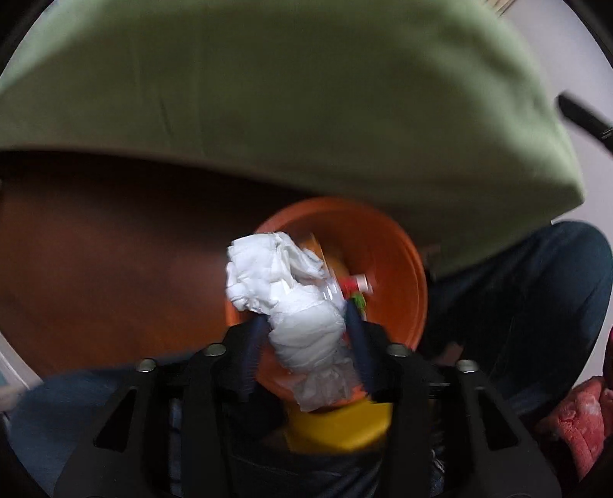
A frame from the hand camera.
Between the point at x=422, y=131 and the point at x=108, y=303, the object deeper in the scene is the point at x=108, y=303.
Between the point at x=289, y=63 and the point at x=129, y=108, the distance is 17.3 centimeters.
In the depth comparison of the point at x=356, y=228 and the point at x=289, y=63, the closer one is the point at x=289, y=63.
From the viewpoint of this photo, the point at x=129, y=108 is 15.6 centimeters away.
